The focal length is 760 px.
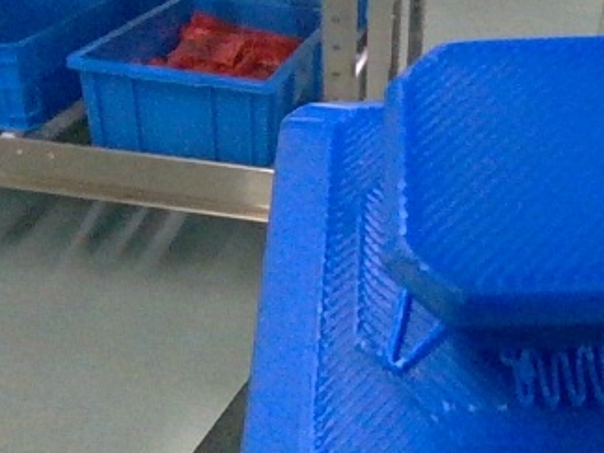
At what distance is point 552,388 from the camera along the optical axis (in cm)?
5.9

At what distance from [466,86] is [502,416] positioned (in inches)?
1.10

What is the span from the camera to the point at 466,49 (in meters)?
0.07

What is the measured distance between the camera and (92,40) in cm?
156.1

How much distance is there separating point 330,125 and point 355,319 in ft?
0.07

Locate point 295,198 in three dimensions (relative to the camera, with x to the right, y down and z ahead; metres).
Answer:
(0.000, -0.003, 0.072)

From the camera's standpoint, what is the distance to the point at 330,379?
6.3 centimetres

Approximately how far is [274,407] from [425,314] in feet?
0.05

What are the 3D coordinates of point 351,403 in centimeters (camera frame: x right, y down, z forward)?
(0.4, 1.4, 6.2)

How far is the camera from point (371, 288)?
0.215 feet

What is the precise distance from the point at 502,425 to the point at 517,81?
29 mm

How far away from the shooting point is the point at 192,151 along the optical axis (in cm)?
133.4

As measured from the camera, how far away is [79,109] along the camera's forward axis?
1.49m

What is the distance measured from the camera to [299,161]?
74 millimetres

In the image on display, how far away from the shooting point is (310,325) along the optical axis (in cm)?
6.6

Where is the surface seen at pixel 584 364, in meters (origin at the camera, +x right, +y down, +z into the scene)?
(0.023, 0.011, 0.059)

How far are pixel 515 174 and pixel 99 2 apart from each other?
1649mm
